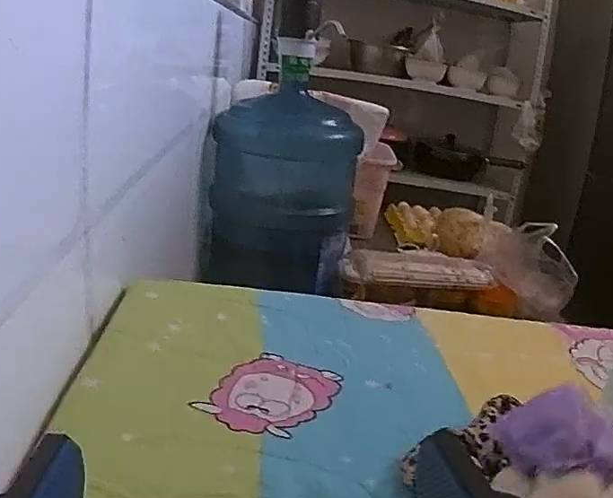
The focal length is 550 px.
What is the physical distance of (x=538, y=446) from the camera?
19.6 centimetres

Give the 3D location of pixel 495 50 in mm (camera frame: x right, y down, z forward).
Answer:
(787, -821, 2078)

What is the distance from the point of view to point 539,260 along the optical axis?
1.103m

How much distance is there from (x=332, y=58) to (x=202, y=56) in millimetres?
1332

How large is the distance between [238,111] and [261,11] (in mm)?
1052

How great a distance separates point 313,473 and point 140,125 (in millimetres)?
330

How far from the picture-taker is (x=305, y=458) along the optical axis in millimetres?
272

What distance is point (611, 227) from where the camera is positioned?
1.839 metres

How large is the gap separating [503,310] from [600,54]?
49.54 inches

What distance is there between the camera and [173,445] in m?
0.266

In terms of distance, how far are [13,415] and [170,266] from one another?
1.421 feet

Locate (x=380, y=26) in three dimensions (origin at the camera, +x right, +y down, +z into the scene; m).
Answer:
(0.305, -0.888, 2.064)

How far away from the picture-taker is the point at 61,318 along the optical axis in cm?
30.2

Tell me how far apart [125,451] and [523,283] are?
3.273 ft

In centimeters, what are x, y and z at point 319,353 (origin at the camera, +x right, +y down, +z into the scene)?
(0.9, 7.0, 36.7)

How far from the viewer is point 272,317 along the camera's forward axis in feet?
1.333

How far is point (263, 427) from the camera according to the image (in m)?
0.291

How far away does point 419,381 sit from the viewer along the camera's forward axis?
0.350 m

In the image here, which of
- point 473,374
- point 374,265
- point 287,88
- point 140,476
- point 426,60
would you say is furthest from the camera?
point 426,60

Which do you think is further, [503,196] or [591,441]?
[503,196]

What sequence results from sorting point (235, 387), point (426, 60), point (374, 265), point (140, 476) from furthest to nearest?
1. point (426, 60)
2. point (374, 265)
3. point (235, 387)
4. point (140, 476)

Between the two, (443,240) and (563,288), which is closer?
(563,288)

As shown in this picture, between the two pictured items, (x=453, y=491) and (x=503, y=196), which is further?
(x=503, y=196)
